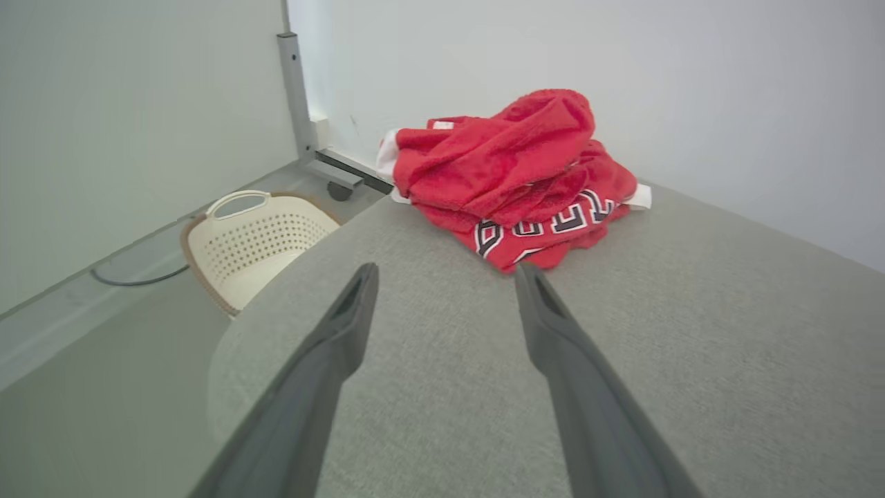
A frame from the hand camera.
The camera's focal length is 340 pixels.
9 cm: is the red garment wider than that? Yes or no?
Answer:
Yes
